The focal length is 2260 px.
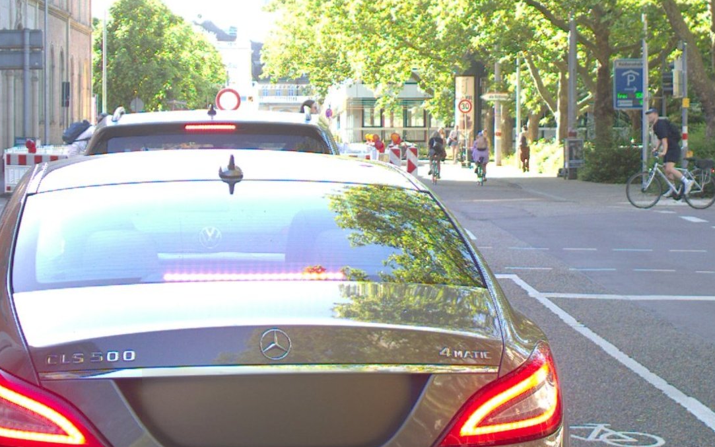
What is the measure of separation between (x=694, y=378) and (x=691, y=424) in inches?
88.5

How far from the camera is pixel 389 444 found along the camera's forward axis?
574 centimetres

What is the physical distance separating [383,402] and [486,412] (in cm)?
32

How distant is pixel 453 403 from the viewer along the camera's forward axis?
577cm

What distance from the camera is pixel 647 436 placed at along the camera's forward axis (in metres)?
11.4

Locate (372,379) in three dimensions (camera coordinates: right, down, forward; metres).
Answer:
(0.04, 0.39, 5.75)

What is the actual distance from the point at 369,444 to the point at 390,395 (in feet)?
0.44

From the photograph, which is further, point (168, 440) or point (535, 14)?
point (535, 14)

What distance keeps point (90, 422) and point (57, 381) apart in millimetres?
151

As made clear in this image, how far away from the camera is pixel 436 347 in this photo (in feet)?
19.3

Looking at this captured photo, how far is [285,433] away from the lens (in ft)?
18.9

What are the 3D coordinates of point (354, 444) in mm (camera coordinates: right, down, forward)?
(-8, 560, 5812)

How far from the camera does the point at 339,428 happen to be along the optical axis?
5747 millimetres

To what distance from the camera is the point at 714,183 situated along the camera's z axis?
1706 inches

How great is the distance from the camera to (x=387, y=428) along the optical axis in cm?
578

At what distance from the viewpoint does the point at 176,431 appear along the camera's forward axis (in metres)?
5.48

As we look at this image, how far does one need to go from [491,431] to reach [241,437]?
0.66 metres

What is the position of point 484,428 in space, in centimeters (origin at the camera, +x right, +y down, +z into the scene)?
(33, 52, 586)

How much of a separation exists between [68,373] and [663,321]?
13.2m
